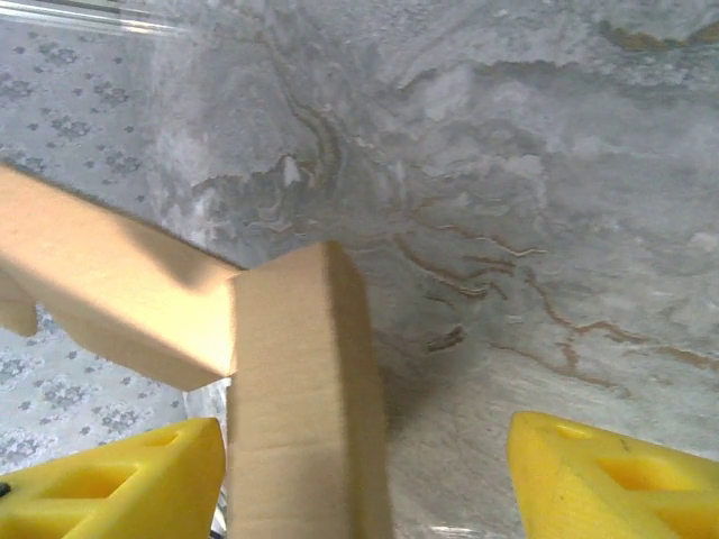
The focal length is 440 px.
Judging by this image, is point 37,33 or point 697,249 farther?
point 37,33

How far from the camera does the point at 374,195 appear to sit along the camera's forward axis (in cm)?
20.0

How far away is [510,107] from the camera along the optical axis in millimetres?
135

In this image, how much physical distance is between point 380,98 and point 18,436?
2.380 ft

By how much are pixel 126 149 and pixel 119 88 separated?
4.10 inches

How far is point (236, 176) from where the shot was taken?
0.349 metres

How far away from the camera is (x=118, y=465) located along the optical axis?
71 mm

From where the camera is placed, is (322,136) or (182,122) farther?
(182,122)

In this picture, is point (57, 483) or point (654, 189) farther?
point (654, 189)

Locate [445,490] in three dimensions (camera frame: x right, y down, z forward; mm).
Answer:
(36, 95, 188)

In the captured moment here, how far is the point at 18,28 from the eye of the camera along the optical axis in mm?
657

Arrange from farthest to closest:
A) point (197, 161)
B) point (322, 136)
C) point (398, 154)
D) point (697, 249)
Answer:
point (197, 161) → point (322, 136) → point (398, 154) → point (697, 249)

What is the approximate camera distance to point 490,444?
0.163 m

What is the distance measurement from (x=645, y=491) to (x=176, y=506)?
0.236ft

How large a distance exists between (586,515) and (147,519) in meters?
0.064

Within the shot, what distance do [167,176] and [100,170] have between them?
210 millimetres

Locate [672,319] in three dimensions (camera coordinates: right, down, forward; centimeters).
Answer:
(7.6, 1.2, 10.6)

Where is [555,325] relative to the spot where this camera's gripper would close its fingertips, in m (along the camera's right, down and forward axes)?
(0.058, -0.019, 0.039)

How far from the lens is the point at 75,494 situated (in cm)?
6.9

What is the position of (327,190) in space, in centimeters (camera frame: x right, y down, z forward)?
(-1.8, -4.2, 23.4)

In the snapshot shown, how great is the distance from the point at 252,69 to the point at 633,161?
25.7cm

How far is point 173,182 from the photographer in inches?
21.45

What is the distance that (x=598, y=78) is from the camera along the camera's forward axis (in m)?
0.112

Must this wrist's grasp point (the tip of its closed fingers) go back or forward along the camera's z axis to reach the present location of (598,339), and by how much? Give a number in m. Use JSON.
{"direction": "forward", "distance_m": 0.029}

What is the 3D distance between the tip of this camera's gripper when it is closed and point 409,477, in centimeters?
13.4

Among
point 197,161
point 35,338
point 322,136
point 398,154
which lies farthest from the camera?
point 35,338

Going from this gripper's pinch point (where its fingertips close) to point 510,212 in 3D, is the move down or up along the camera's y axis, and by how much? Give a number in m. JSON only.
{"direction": "up", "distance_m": 0.054}
